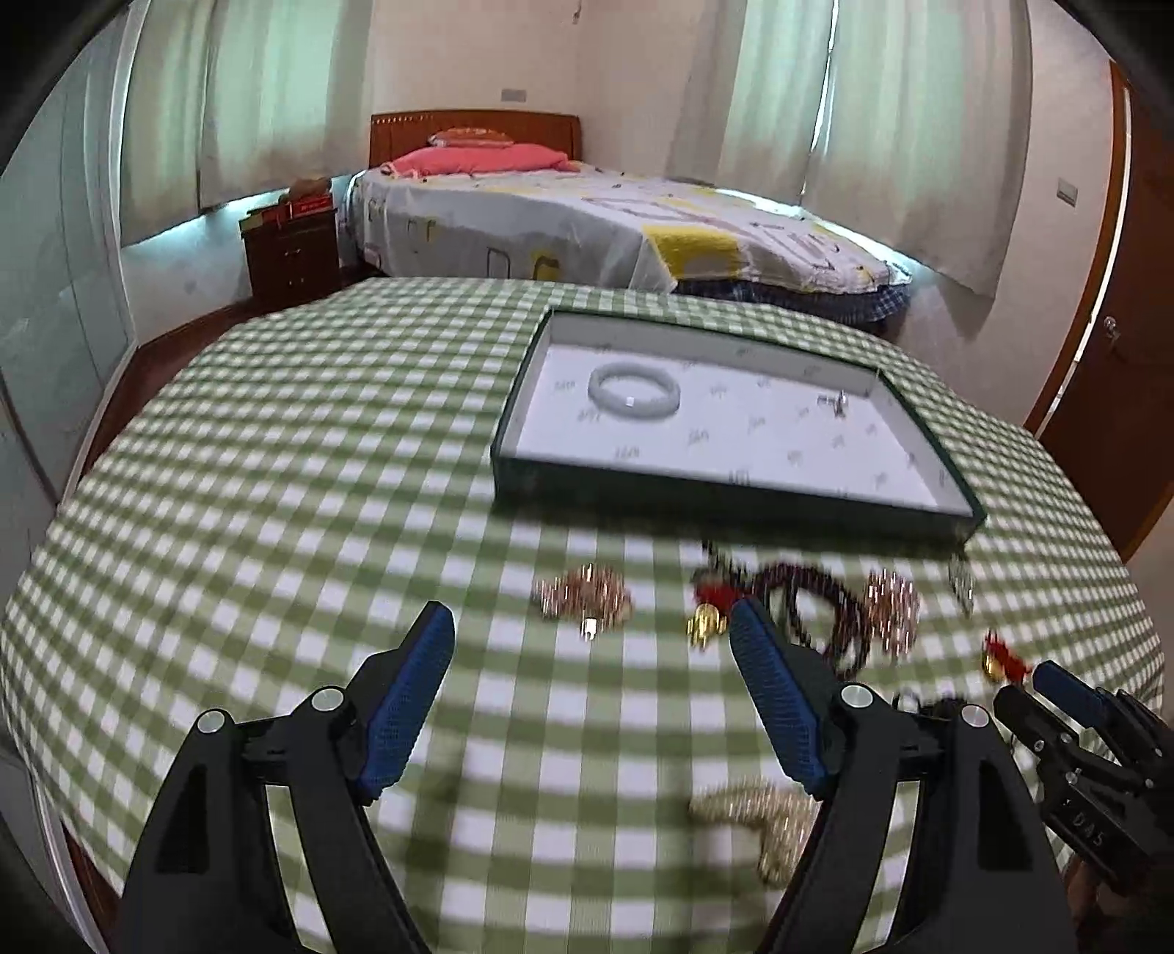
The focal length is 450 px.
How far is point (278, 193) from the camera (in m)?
1.390
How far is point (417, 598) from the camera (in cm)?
18.9
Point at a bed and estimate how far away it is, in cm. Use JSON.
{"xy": [587, 221], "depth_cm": 64.0}
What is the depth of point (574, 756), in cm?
14.7
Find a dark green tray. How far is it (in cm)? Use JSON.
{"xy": [734, 502], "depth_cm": 22.5}
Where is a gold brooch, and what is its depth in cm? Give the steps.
Position in the image: (585, 595)
Edges: (543, 617), (626, 588)
Span in pixels = √((626 - 543)² + (617 - 588)²) = 88 px
Actual span ≈ 4.0 cm
Depth = focal length × actual span / span in pixels = 450 × 4.0 / 88 = 20.5 cm
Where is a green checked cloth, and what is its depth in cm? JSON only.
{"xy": [294, 476], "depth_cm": 23.5}
